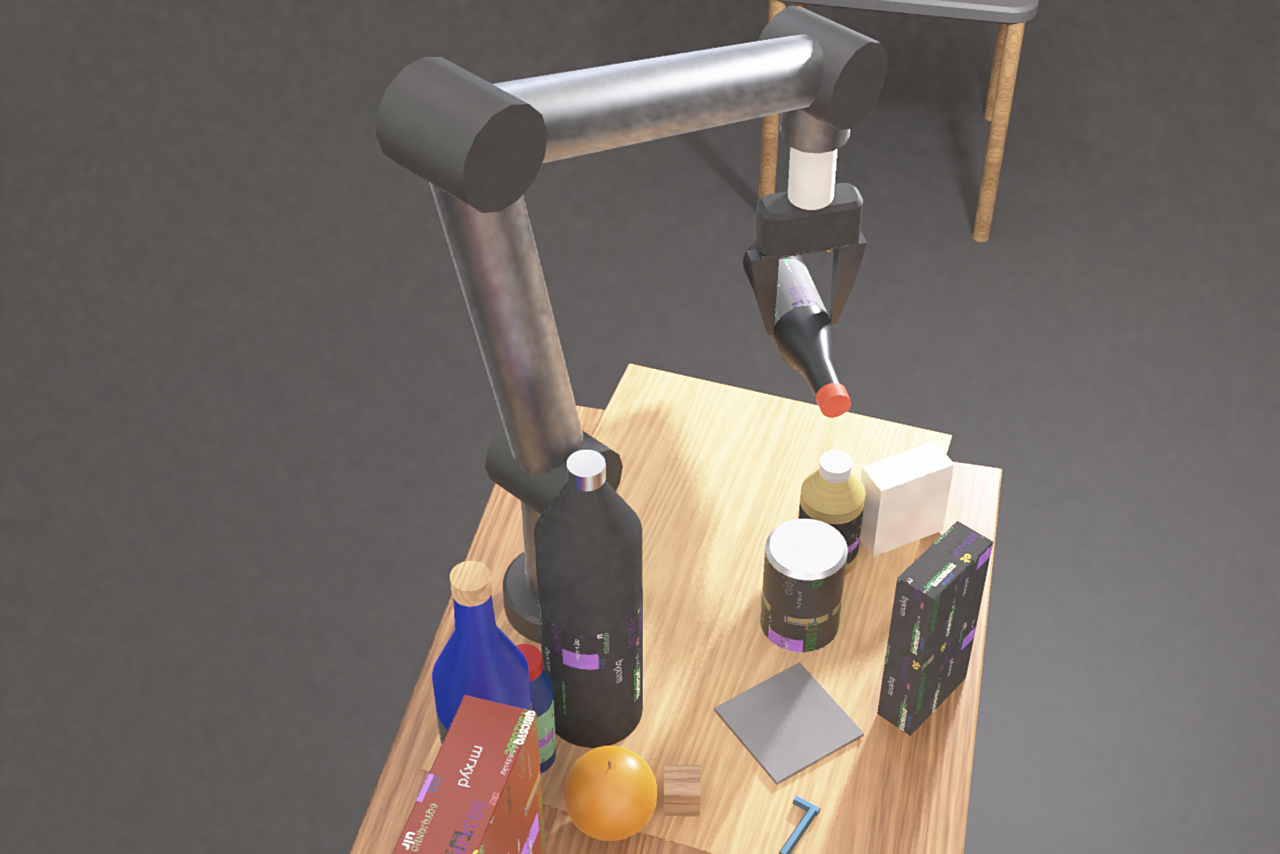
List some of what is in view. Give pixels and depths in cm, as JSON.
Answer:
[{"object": "can", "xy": [802, 585], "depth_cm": 156.2}, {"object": "hex key", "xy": [801, 825], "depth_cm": 148.7}]

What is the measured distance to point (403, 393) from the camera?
9.161 feet

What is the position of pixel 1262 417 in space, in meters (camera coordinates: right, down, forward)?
(0.972, -0.015, 2.747)

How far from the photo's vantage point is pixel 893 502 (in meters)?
1.674

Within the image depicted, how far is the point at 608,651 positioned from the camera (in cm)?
146.6

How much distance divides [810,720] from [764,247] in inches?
17.52

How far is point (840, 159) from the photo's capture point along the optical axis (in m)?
3.251

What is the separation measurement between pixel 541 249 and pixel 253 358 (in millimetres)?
537

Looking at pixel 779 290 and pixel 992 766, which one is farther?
pixel 992 766

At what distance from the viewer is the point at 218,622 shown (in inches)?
96.54

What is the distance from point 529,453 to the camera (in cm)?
148.3

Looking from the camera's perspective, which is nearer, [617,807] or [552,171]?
[617,807]

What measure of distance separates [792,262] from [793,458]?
0.662ft

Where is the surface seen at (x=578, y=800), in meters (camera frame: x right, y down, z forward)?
(-0.051, 0.307, 1.448)

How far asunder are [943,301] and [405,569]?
3.399 ft

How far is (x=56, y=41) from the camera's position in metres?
3.555

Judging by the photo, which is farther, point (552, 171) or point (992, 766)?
point (552, 171)

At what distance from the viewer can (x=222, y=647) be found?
2420 millimetres
